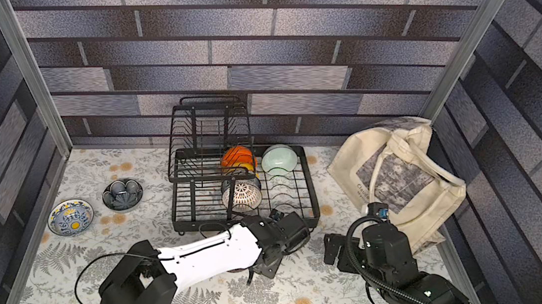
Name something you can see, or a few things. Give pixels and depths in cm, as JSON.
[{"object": "pale green ceramic bowl", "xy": [280, 159], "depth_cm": 115.4}, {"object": "orange plastic bowl", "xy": [232, 155], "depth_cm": 114.2}, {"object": "dark grey-blue ceramic bowl", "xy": [124, 194], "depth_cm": 108.5}, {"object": "blue yellow patterned bowl", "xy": [74, 216], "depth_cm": 104.6}]
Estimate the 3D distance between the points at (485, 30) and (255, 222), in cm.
82.0
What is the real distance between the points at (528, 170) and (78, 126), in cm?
124.0
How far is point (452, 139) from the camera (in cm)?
106.3
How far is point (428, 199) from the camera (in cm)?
98.1
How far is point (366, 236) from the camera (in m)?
0.60
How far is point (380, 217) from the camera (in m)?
0.68
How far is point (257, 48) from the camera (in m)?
1.01
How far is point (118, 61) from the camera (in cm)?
102.9
